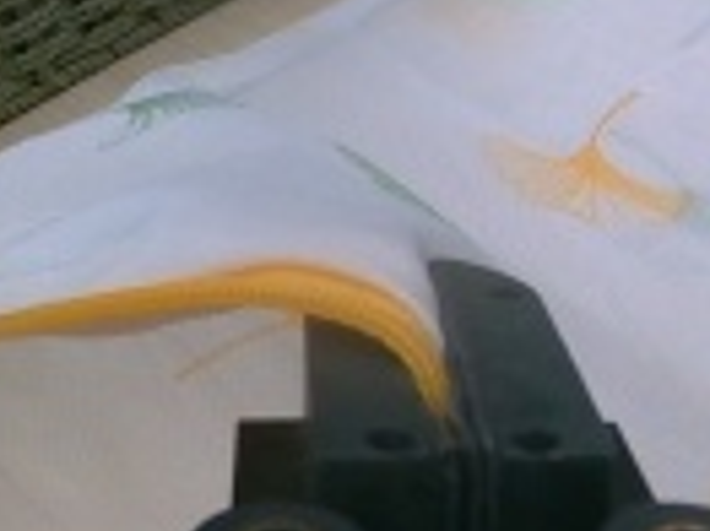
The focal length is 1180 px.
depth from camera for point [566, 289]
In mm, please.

roughly 285 mm

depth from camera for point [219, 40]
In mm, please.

roughly 372 mm

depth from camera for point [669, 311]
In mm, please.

roughly 277 mm

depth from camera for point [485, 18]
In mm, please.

roughly 367 mm

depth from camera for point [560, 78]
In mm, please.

roughly 343 mm

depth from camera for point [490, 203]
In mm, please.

roughly 308 mm

